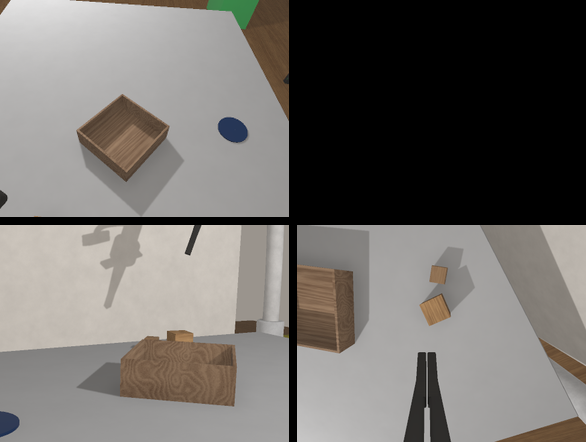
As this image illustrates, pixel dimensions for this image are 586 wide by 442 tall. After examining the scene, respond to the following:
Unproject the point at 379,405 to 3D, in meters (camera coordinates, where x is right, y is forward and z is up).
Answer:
(-0.184, 0.438, -0.212)

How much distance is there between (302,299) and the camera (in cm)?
34.6

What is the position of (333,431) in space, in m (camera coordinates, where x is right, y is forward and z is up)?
(-0.360, 0.481, -0.323)

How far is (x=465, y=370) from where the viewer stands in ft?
1.27

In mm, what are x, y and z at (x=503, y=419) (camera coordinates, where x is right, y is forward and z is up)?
(157, 427, -224)

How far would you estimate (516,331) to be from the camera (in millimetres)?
354

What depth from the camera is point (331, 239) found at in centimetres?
30.8

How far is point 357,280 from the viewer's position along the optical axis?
332mm

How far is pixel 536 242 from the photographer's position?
0.41m

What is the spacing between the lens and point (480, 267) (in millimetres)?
318

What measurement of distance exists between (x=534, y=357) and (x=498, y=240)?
1.478 feet

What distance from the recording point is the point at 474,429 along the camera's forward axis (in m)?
0.44

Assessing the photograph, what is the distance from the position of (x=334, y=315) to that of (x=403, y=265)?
0.21m

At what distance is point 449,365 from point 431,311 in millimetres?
152

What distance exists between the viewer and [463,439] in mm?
457

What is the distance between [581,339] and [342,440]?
0.79 m

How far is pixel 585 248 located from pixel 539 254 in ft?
0.44
